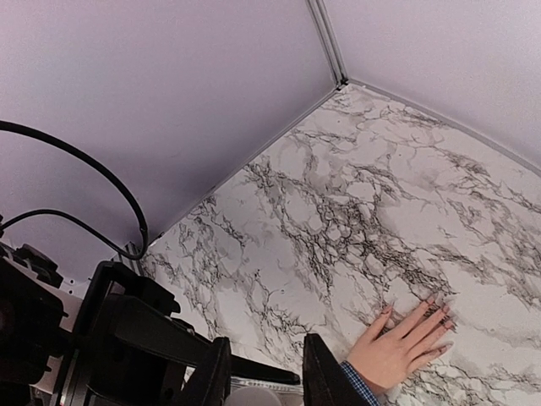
range to the spot at pixel (281, 191): 59 centimetres
depth of the spot at pixel (458, 74): 44 centimetres
the spot at pixel (473, 41) distance from viewpoint: 36 centimetres
true distance the spot at pixel (196, 66) to the spot at pixel (491, 216): 63 centimetres
the spot at pixel (456, 229) depth from viewpoint: 39 centimetres
